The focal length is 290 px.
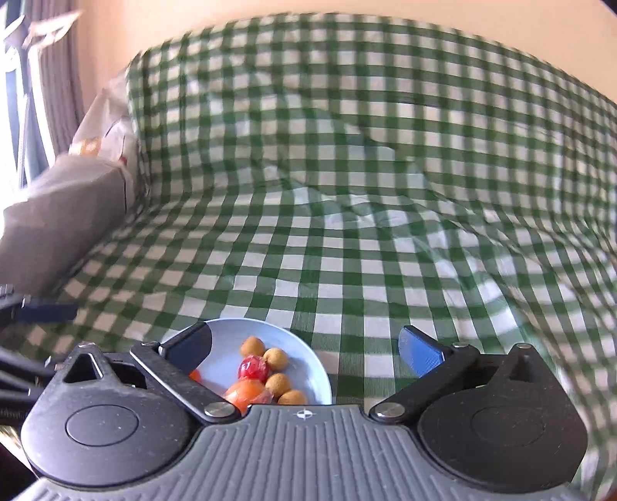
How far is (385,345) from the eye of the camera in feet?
1.048

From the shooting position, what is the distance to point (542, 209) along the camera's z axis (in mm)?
517

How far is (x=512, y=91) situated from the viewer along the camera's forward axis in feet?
1.514

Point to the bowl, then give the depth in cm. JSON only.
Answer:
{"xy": [309, 357], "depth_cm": 28.2}

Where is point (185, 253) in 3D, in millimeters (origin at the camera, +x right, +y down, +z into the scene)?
(-205, -8, 463)

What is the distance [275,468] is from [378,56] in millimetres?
666

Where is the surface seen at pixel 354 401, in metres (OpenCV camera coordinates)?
(0.049, 0.143, 0.260)

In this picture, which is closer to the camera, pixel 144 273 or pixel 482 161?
pixel 144 273

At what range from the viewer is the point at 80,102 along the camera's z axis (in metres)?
0.719

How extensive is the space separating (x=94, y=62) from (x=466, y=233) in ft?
4.088

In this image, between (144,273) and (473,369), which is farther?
(144,273)

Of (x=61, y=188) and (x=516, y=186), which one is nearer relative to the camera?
(x=61, y=188)

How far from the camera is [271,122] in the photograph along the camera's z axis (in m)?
0.565

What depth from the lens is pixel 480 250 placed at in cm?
42.2

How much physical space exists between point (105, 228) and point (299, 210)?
1.319ft

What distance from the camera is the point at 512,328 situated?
300mm

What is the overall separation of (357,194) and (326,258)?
6.76 inches

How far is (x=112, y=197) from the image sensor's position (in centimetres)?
48.3
